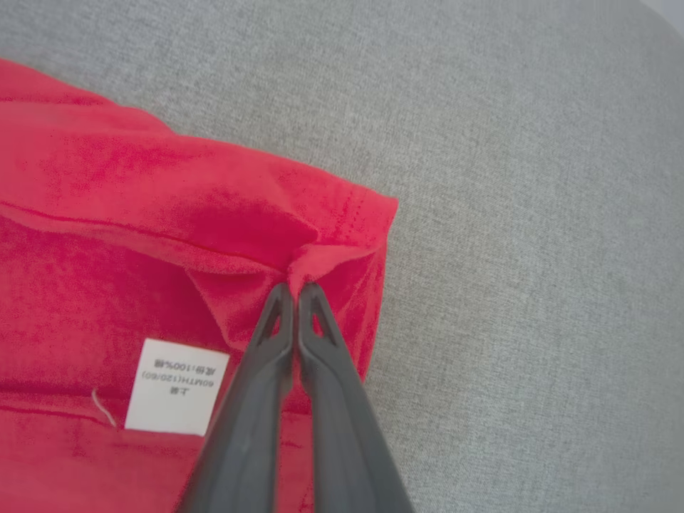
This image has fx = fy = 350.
Operator: If you measured straight from point 139,229 to point 653,273 with a ruler, what would you get? Report lengths in cm.
Robot: Roughly 26.9 centimeters.
Operator: For my depth test, please say which of point 481,122 and point 371,291 is the farther object.
Robot: Point 481,122 is farther.
Operator: Could you estimate how far point 608,317 is from the camera? Report lengths in cm.
Robot: Its depth is about 19.4 centimeters.
Operator: Is point 486,218 less than 30 centimeters out from the lens?
Robot: Yes
Operator: Work out how far point 653,273 is from the camera's viewpoint. Report lengths in cm.
Robot: It's about 21.6 centimeters away.
Operator: How far would I have to move to get from point 481,122 to point 608,317 in a straight line? Report lengths in cm.
Robot: Around 12.3 centimeters.
